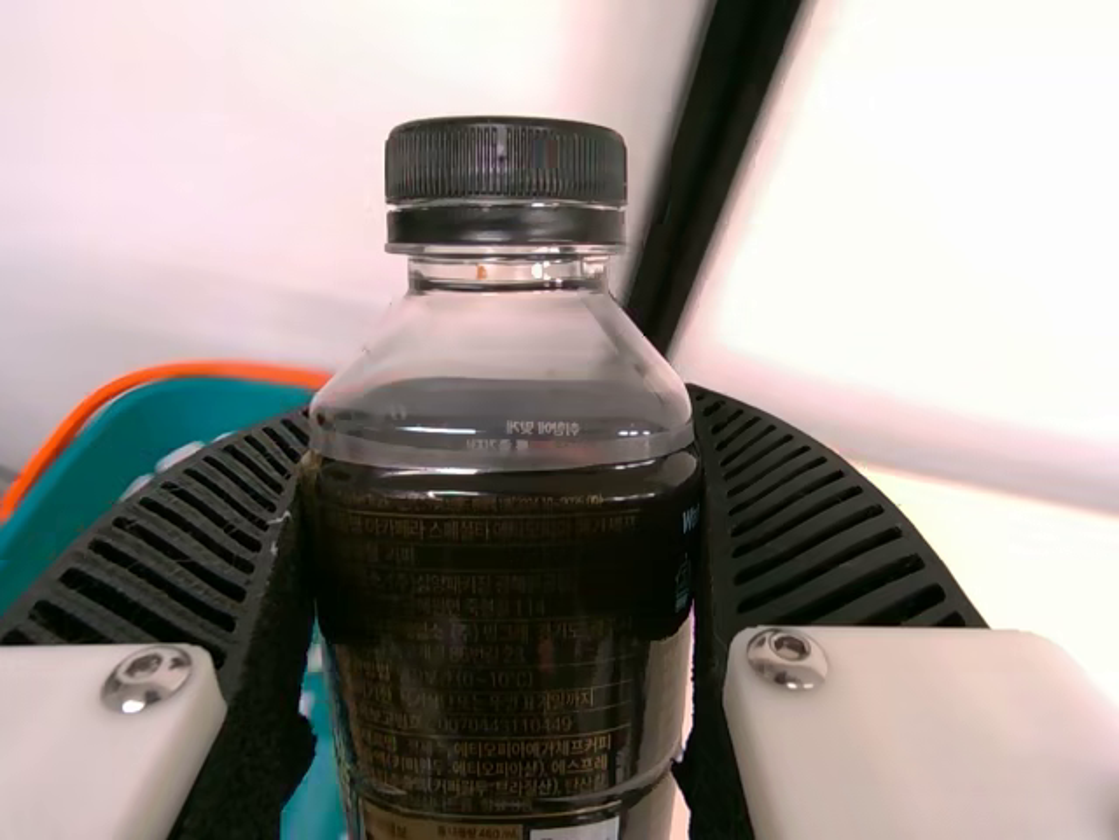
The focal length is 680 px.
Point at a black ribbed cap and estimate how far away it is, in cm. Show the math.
Location: (467, 179)
Endpoints: (505, 118), (505, 244)
Apparent span = 244 - 118 = 126 px
Physical span: about 1.7 cm
Depth = focal length * physical span / apparent span = 680 * 1.7 / 126 = 9.2 cm
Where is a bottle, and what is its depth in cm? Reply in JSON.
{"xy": [499, 482], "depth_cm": 8.8}
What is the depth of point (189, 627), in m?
0.079
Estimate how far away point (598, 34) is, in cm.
33.7
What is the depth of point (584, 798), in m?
0.096
